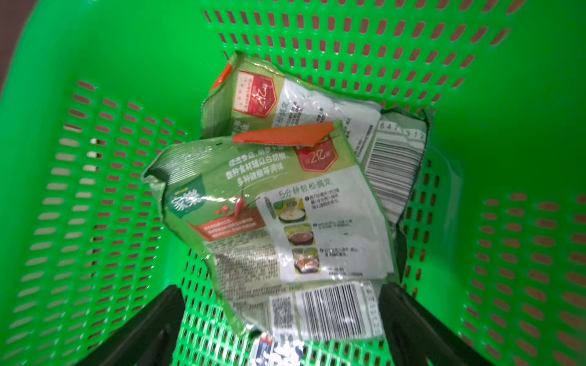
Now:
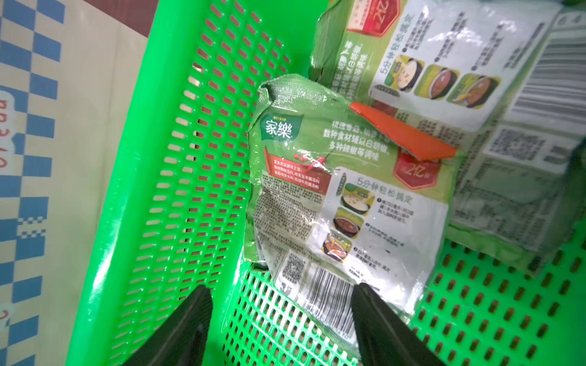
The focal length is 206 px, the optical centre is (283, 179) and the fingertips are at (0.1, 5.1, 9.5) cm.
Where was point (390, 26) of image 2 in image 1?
[271, 110]
